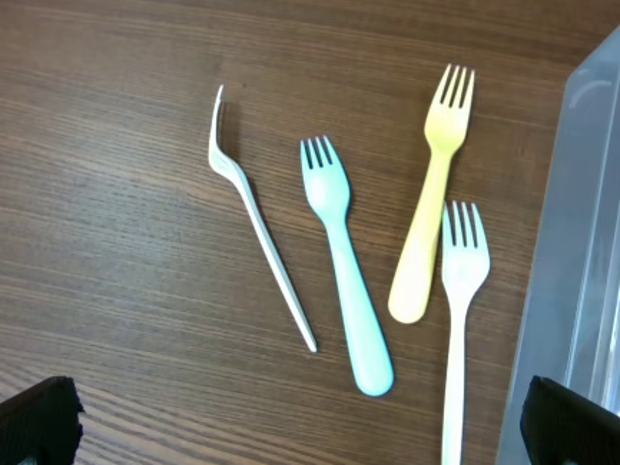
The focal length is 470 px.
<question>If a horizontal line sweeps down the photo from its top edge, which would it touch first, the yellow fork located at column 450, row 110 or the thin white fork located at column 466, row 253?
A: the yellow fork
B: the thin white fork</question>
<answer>A</answer>
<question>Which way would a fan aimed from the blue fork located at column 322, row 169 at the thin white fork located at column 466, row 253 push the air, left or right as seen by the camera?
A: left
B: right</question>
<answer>B</answer>
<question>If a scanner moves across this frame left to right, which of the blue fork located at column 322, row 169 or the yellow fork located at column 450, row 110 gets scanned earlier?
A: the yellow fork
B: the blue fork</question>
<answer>B</answer>
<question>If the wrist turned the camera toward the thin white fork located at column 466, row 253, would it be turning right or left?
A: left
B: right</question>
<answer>B</answer>
